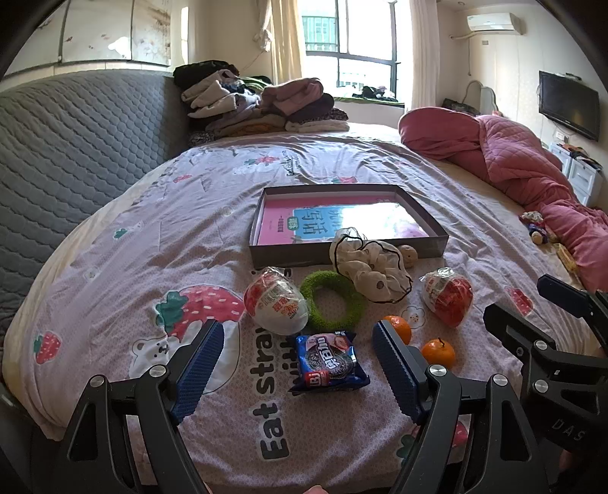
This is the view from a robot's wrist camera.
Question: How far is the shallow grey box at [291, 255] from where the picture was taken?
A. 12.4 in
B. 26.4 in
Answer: A. 12.4 in

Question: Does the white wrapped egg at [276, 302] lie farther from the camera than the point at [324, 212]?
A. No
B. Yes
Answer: A. No

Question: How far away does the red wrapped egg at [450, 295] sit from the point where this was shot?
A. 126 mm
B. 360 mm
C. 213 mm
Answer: C. 213 mm

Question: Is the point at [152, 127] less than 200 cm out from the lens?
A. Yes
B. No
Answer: A. Yes

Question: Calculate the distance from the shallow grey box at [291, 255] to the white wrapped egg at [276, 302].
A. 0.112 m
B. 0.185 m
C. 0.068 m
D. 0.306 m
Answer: A. 0.112 m

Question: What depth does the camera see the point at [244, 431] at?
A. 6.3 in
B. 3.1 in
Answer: A. 6.3 in

